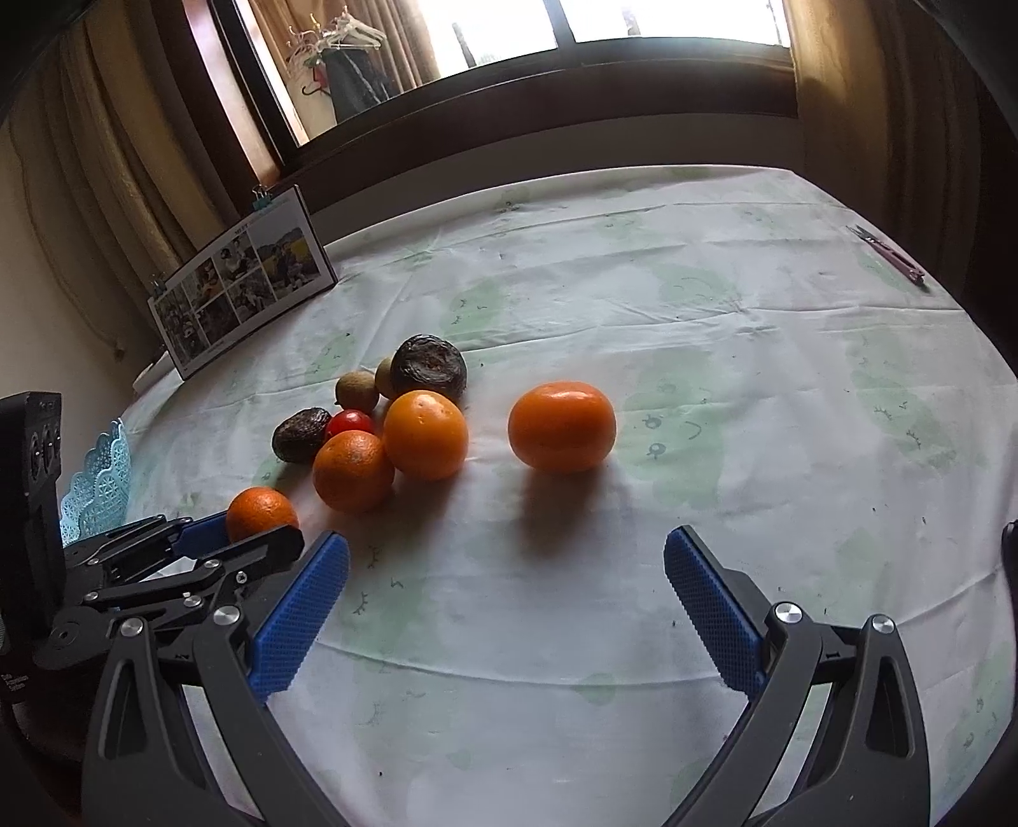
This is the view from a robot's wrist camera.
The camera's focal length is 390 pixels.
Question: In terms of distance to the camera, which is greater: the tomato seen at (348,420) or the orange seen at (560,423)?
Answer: the tomato

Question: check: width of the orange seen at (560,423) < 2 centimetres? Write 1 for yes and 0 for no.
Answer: 0

